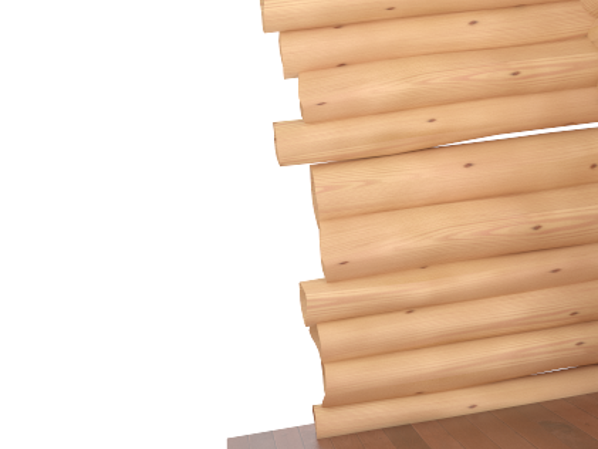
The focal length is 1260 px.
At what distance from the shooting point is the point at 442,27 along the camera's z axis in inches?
360

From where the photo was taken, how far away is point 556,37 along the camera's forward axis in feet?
30.3

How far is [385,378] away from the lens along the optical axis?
9.15 metres

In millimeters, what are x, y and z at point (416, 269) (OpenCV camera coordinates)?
(866, 330, 9243)

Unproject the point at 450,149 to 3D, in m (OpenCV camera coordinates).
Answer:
(1.13, -0.55, 9.31)

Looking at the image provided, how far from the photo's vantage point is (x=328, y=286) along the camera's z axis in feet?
30.0

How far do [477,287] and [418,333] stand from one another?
1.80 feet

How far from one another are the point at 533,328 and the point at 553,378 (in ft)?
1.33

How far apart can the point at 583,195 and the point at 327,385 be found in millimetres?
2349

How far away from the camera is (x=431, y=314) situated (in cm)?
921

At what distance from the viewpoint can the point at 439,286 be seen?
9174 millimetres

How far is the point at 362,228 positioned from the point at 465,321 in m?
1.03

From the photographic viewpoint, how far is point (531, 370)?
9262mm

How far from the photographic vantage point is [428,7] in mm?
9090

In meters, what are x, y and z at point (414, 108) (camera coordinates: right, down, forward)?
(0.84, -0.85, 9.23)

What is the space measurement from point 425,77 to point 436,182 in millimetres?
774

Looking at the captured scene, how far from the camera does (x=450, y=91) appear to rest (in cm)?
915

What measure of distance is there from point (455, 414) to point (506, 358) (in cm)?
55
